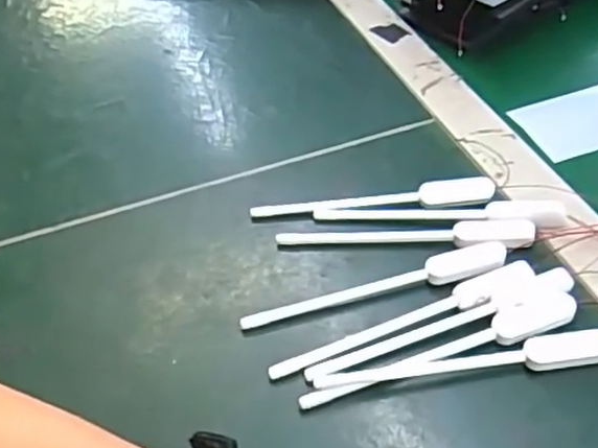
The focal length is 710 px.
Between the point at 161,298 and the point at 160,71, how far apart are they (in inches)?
8.74

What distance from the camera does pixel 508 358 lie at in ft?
1.109

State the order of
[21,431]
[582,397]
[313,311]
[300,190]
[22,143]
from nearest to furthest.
[21,431], [582,397], [313,311], [300,190], [22,143]

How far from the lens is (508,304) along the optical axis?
1.171ft

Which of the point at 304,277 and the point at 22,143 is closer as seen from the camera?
the point at 304,277

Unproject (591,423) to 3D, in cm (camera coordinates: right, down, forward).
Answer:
(13.1, 9.0, 31.5)

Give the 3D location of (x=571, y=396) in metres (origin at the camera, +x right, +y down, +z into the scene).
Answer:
(0.127, 0.080, 0.326)

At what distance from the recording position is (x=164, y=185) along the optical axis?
0.453 metres

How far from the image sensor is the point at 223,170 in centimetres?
46.2

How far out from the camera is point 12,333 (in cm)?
39.4

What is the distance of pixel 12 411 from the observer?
0.925 ft

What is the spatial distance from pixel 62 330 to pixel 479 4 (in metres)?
0.352

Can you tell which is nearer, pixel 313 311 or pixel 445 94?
pixel 313 311

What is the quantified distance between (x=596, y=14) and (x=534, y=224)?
0.313 meters

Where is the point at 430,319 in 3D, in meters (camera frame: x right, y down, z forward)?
(0.067, 0.048, 0.359)

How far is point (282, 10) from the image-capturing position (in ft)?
1.997

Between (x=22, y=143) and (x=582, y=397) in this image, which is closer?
(x=582, y=397)

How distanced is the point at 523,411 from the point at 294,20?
39.2 centimetres

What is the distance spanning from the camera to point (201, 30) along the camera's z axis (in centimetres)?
59.2

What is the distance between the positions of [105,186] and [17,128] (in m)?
0.102

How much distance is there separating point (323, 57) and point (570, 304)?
0.947 feet

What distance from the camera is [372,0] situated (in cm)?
60.1

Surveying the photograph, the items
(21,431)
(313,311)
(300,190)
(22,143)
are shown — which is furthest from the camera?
(22,143)
